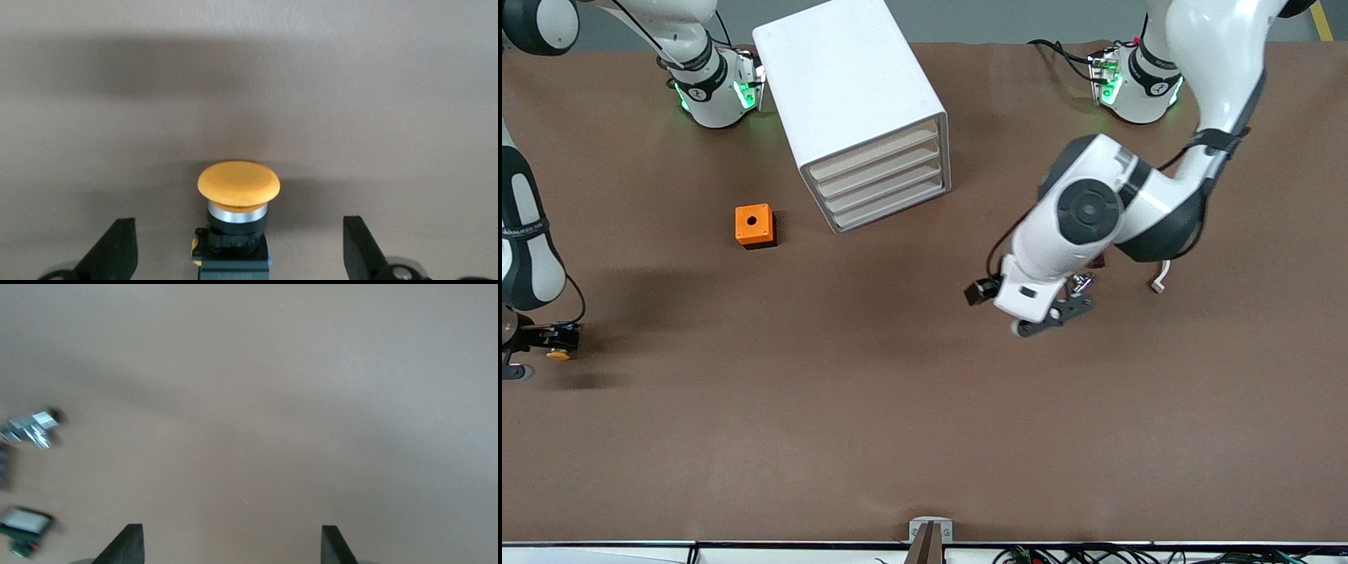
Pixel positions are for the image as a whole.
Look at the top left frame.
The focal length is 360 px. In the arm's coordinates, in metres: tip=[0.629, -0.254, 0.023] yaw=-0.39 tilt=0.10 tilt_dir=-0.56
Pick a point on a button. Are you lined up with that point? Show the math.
Button: at (235, 225)
Where the gripper would land: (239, 223)
Gap right in the image ≈ -0.002 m
Gap up in the image ≈ 0.001 m
Image right, in the arm's axes = (cos(yaw), sin(yaw)) = (cos(-0.39), sin(-0.39)) = (0.925, -0.380)
Image up, in the arm's axes = (-sin(yaw), cos(yaw)) = (0.380, 0.925)
Move = gap right × image right + gap up × image up = -0.002 × (0.925, -0.380) + 0.001 × (0.380, 0.925) = (-0.001, 0.002) m
New position = tip + move = (0.629, -0.254) + (-0.001, 0.002) = (0.628, -0.252) m
Length of the move = √((-0.001)² + 0.002²) = 0.002 m
Lined up (within 0.02 m)? 0.002 < 0.02, so yes
